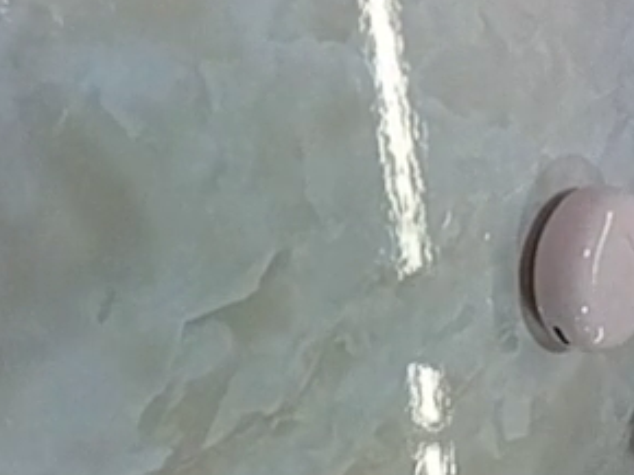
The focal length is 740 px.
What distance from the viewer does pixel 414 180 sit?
182 mm

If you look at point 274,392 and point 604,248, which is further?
point 604,248

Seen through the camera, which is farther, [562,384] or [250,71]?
[562,384]

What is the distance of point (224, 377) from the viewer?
0.158 m

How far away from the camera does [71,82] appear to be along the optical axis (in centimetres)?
13.4

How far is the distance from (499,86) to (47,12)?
12.0 cm

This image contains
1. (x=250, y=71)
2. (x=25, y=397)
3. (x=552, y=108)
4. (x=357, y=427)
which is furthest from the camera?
(x=552, y=108)

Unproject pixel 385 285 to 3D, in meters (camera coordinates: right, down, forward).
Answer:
(0.017, 0.012, 0.180)

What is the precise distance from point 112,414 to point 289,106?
7.5 cm

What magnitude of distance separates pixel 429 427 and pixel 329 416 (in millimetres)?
34

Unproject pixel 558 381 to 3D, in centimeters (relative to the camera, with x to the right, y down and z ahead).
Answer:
(7.6, 4.5, 22.3)

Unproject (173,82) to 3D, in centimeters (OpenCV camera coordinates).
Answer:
(-2.8, -3.1, 14.5)

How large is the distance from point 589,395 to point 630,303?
0.043 meters

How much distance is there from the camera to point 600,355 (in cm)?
23.5

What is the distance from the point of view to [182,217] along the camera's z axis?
0.149 meters

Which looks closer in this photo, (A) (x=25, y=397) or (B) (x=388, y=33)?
(A) (x=25, y=397)

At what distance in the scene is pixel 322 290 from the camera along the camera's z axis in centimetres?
17.0

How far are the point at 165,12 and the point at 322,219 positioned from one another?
0.058 meters

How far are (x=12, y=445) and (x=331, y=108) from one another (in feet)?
0.326

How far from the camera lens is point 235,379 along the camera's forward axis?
15.9 cm

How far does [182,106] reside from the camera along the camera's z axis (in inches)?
5.78

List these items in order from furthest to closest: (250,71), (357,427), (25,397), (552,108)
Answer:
(552,108)
(357,427)
(250,71)
(25,397)

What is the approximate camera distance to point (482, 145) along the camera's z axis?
19.4 cm
